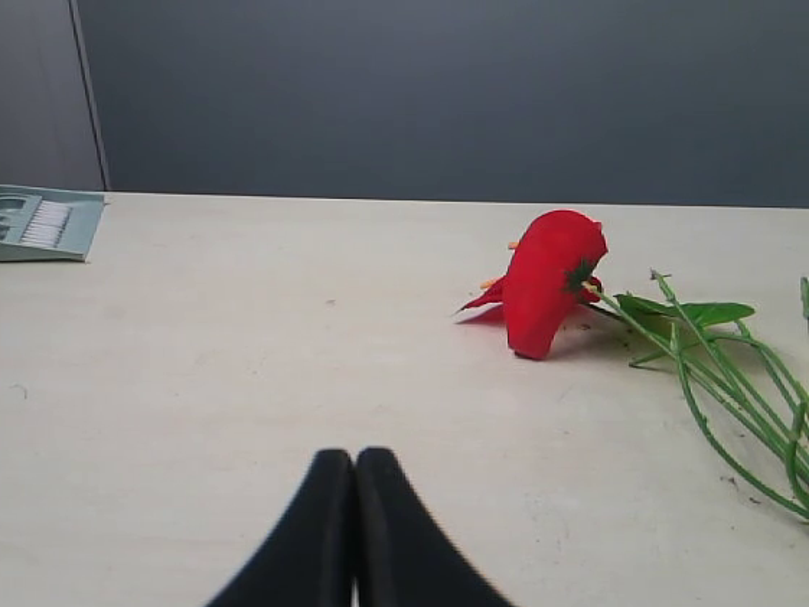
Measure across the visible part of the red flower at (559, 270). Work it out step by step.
Actual size ≈ 9.0 cm
Edges: (508, 336), (598, 221)
Apparent size = √((598 − 508)² + (336 − 221)²) = 146 px
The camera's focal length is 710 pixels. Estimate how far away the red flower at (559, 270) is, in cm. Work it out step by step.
Depth = focal length × actual size / apparent size = 710 × 9.0 / 146 = 43.8 cm
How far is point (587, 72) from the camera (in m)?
0.894
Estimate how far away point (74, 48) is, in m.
0.899
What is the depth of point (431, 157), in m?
0.957
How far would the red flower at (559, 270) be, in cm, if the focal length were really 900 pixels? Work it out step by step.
Depth = focal length × actual size / apparent size = 900 × 9.0 / 146 = 55.5 cm
